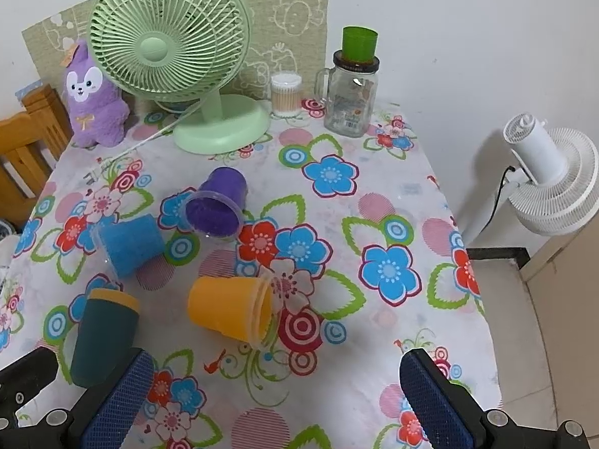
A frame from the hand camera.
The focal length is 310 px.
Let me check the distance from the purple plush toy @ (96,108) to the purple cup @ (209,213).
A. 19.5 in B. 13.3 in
B
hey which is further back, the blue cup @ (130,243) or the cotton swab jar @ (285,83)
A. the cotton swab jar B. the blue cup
A
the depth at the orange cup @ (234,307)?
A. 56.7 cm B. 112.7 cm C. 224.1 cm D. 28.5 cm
D
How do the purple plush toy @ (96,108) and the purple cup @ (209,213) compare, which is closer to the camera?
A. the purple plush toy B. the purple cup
B
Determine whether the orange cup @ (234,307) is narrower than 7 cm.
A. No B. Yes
B
